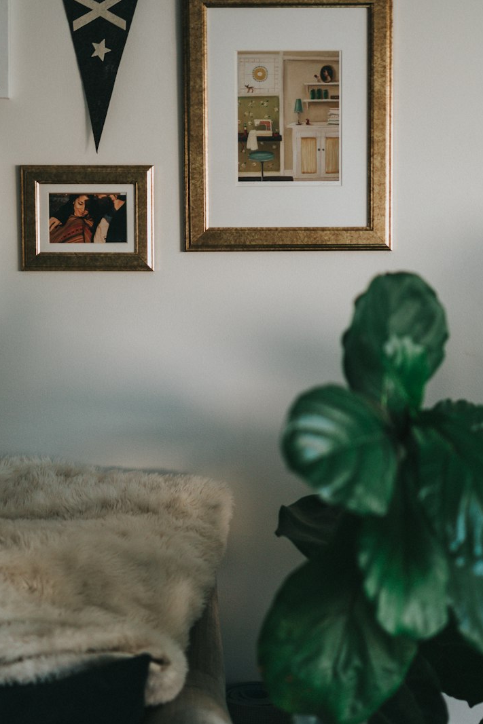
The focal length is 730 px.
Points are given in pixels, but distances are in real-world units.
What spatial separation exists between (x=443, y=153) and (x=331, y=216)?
28 cm

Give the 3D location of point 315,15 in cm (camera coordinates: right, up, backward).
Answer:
(16, 73, -157)

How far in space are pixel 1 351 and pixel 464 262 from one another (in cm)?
103

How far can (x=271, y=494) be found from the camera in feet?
5.18

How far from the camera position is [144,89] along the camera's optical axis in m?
1.58

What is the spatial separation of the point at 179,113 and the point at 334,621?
3.79ft

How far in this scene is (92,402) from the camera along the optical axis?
5.21ft

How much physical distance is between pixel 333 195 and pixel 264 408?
480 millimetres

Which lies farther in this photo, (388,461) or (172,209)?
(172,209)

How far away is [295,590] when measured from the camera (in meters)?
0.82

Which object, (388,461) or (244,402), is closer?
(388,461)

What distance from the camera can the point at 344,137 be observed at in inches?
61.9

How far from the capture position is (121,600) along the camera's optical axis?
105cm

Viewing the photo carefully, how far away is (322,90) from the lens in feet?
5.16

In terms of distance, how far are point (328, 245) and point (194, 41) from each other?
1.68 ft

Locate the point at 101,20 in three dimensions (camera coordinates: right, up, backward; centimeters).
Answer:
(-30, 72, -156)

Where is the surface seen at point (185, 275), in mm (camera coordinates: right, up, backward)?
(-122, 187, -1578)

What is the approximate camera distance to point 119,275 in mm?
1577

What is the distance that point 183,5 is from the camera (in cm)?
156

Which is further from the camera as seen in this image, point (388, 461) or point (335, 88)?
point (335, 88)

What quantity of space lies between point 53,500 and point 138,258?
545 millimetres
